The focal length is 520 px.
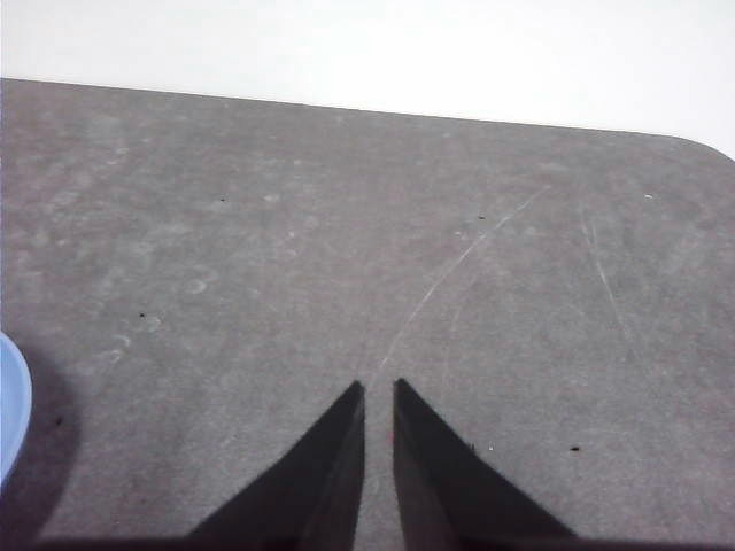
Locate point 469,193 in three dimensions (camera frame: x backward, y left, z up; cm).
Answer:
(-51.2, -9.1, 8.0)

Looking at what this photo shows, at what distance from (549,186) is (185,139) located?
1.270 ft

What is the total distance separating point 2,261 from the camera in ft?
1.119

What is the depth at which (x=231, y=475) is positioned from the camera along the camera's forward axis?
0.759ft

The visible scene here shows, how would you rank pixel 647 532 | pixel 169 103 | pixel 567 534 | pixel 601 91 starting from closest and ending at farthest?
pixel 567 534 → pixel 647 532 → pixel 169 103 → pixel 601 91

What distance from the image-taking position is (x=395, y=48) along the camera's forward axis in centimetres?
65.9

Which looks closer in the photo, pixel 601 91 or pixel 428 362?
pixel 428 362

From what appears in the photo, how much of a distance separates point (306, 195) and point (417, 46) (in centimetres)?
31.0

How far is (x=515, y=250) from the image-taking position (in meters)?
0.426

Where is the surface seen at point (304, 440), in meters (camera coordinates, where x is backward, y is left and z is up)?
(-0.092, 0.013, -0.030)

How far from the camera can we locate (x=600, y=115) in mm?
713

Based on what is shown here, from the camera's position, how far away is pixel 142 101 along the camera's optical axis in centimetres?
63.4

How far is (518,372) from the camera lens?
0.306 metres

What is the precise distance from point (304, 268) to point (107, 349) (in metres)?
0.137

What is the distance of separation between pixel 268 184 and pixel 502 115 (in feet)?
1.244

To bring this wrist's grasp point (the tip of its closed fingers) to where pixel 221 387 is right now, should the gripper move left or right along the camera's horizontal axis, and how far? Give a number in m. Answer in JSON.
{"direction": "left", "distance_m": 0.083}

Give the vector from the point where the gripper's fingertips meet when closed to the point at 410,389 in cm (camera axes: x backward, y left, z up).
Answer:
(0.7, -0.7, 0.4)

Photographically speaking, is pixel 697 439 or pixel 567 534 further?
pixel 697 439

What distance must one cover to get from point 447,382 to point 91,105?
1.797 ft

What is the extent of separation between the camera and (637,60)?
26.48 inches

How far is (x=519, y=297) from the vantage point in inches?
14.58

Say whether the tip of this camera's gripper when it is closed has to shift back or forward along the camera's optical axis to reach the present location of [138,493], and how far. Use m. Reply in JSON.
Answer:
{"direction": "forward", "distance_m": 0.096}

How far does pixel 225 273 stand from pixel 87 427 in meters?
0.138

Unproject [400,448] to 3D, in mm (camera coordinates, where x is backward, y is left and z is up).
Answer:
(-106, -5, -36)

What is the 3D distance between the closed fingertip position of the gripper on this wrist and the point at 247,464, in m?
0.141

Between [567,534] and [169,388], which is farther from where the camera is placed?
[169,388]

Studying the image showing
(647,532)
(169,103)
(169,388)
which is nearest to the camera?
(647,532)
